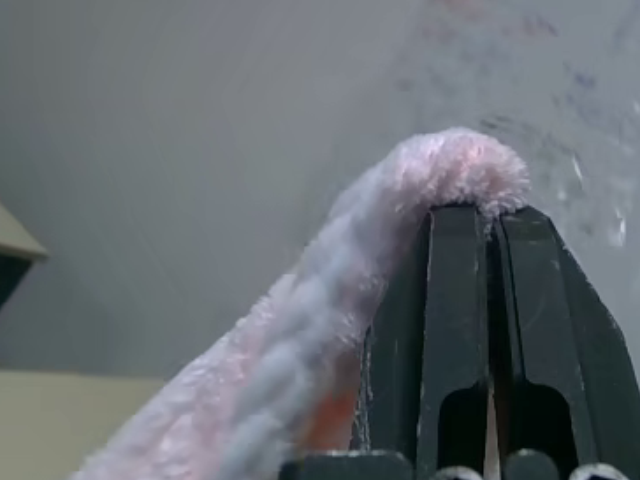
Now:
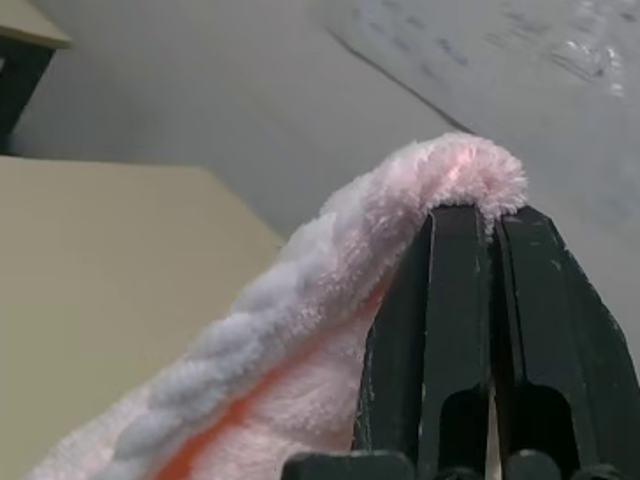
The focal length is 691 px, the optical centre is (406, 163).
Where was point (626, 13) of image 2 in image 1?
[583, 223]
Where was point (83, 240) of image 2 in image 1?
[41, 462]
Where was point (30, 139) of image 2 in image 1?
out of view
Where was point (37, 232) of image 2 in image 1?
out of view
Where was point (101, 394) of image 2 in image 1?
out of view
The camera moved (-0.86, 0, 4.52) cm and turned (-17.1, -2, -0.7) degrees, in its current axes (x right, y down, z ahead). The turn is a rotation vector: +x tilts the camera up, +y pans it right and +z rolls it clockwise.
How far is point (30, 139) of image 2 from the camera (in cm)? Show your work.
In image 1: out of view, so can't triangulate
Estimated depth: about 193.6 cm
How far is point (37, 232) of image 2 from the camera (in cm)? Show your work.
In image 1: out of view, so can't triangulate
Estimated depth: about 72.9 cm
